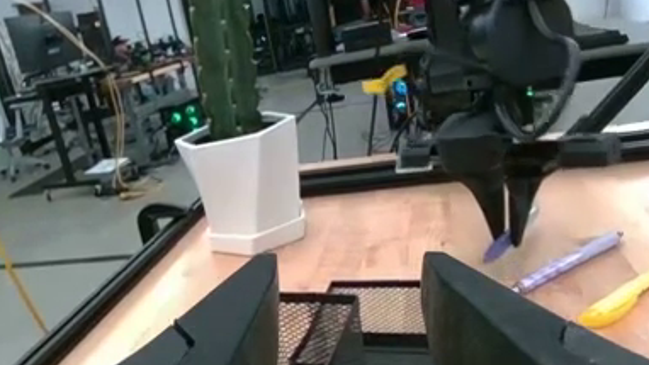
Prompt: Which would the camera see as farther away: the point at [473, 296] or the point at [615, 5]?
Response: point at [615, 5]

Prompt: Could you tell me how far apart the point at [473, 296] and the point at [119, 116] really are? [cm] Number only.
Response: 479

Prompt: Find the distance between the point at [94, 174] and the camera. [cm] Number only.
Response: 406

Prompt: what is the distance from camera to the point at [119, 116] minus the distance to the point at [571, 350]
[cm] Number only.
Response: 444

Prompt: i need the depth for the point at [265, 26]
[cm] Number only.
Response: 468

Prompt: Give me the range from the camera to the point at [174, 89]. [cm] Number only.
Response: 504

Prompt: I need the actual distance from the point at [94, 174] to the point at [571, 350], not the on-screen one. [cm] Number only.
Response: 437

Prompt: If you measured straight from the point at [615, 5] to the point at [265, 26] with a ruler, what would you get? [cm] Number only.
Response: 307

